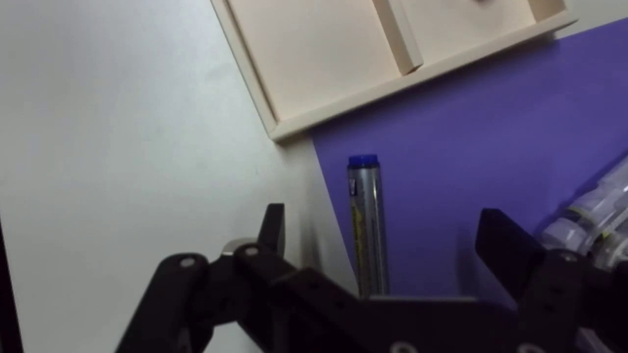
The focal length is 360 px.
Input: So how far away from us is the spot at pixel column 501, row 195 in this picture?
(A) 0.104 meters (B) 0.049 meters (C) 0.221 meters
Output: (C) 0.221 meters
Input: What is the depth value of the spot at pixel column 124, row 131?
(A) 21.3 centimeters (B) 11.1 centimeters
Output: (A) 21.3 centimeters
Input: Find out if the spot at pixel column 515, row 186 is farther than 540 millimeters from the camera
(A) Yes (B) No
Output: (B) No
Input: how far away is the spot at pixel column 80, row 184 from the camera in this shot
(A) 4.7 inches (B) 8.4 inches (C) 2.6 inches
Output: (B) 8.4 inches
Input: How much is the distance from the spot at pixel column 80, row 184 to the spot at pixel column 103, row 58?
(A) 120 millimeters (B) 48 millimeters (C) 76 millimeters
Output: (C) 76 millimeters
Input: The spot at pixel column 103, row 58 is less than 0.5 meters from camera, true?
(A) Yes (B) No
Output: (A) Yes
